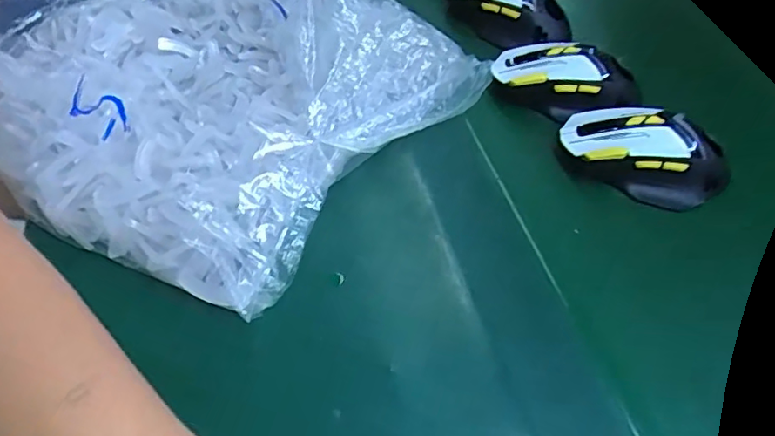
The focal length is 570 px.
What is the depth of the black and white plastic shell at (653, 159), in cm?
39.4
